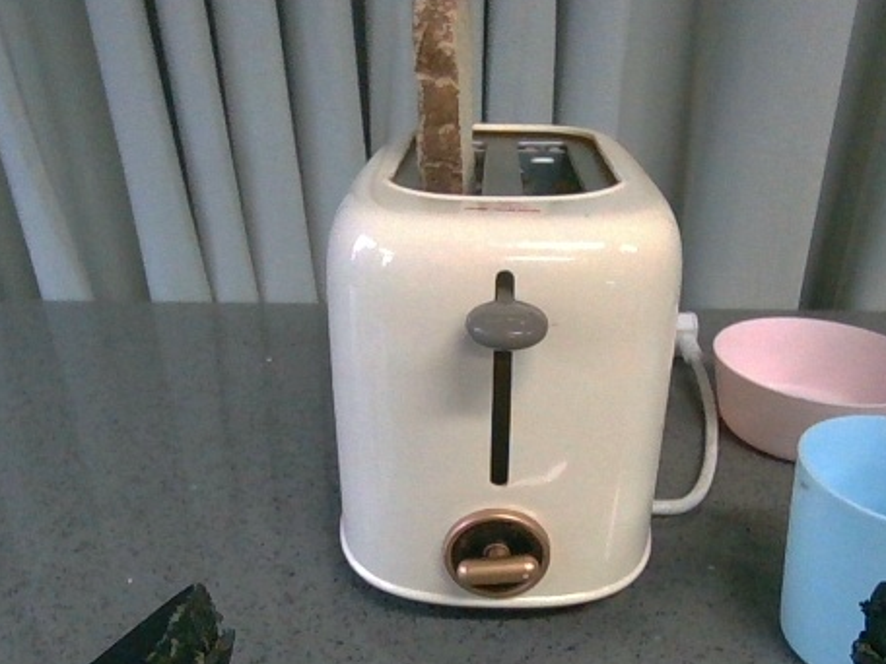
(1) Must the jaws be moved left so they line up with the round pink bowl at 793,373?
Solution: No
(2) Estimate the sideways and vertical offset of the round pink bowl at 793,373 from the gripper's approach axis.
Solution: The gripper should go 203 millimetres to the right and 142 millimetres down.
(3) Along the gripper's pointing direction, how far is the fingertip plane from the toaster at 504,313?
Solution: Looks like 135 millimetres.
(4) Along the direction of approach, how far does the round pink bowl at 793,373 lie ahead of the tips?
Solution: 362 millimetres in the pointing direction.
